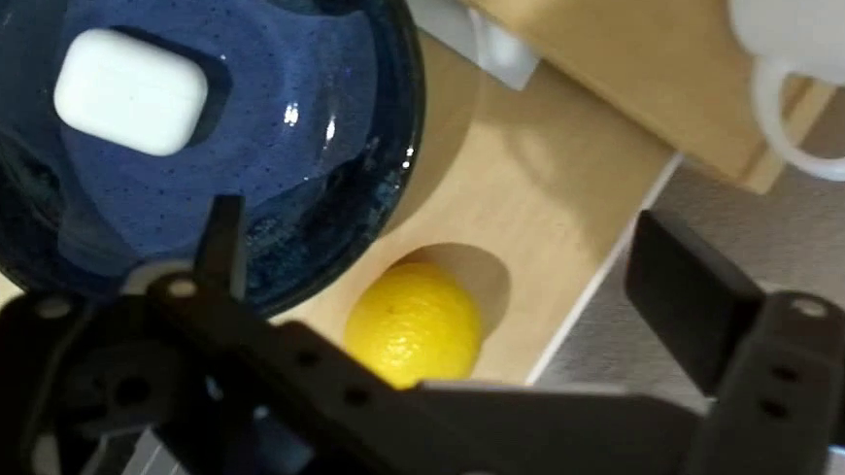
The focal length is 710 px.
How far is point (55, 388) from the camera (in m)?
0.091
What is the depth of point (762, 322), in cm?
11.1
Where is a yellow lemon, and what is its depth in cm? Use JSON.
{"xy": [415, 326], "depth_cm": 34.7}
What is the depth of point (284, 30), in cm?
32.9
